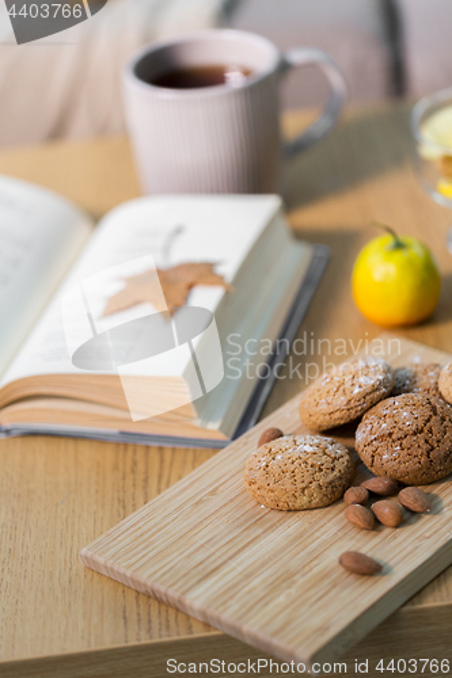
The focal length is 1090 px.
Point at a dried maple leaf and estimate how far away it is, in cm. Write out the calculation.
Location: (163, 288)
Edges: (107, 303), (221, 275)
Apparent size = sqrt((221 - 107)^2 + (303 - 275)^2) = 117 px
Physical size ≈ 6.3 cm
Distance from the camera = focal length * physical size / apparent size = 1090 * 6.3 / 117 = 58.7 cm
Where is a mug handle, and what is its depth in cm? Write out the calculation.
Location: (333, 101)
Edges: (311, 145), (318, 49)
Apparent size = sqrt((318 - 311)^2 + (145 - 49)^2) = 96 px
Physical size ≈ 6.4 cm
Distance from the camera = focal length * physical size / apparent size = 1090 * 6.4 / 96 = 72.7 cm
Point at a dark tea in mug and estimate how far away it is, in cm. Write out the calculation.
Location: (201, 76)
Edges: (148, 80), (250, 72)
Apparent size = sqrt((250 - 148)^2 + (80 - 72)^2) = 102 px
Physical size ≈ 6.7 cm
Distance from the camera = focal length * physical size / apparent size = 1090 * 6.7 / 102 = 71.6 cm
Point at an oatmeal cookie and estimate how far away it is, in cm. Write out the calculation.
Location: (299, 472)
Edges: (243, 479), (352, 467)
Apparent size = sqrt((352 - 243)^2 + (479 - 467)^2) = 110 px
Physical size ≈ 5.0 cm
Distance from the camera = focal length * physical size / apparent size = 1090 * 5.0 / 110 = 49.5 cm
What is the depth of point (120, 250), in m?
0.627
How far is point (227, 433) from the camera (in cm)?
54.8
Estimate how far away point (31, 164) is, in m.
0.805
